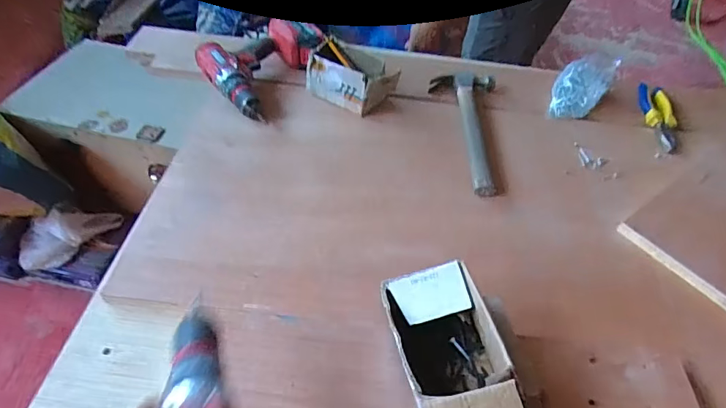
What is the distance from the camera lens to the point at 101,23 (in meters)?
1.805

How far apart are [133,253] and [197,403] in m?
0.296

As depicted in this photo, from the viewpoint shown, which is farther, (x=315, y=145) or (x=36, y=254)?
(x=36, y=254)

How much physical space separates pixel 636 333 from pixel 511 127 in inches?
15.64

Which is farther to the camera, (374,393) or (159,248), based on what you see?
(159,248)

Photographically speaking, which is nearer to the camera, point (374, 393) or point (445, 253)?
point (374, 393)

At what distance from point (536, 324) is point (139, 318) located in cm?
46.3

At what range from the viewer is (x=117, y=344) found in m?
0.526

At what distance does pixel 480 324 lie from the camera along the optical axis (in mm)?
496

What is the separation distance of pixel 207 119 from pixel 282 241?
0.270 m

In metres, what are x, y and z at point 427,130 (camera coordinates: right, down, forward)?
(0.106, -0.122, 0.770)

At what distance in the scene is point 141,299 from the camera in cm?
55.1

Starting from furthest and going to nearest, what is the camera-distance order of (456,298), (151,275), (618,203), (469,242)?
(618,203) → (469,242) → (151,275) → (456,298)

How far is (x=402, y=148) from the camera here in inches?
29.26

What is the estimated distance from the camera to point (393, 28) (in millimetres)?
1604

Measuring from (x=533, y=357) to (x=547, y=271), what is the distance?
130mm

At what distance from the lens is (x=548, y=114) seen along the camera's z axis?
0.858 meters

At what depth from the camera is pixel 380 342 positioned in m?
0.517

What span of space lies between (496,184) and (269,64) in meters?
0.456

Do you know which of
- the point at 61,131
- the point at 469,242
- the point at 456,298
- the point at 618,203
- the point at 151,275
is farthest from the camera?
the point at 61,131

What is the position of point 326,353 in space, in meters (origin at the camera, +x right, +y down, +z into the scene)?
(-0.040, 0.166, 0.515)

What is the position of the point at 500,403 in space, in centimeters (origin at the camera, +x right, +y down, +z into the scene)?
(11.5, 16.7, 38.8)

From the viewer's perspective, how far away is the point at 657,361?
52.7 centimetres
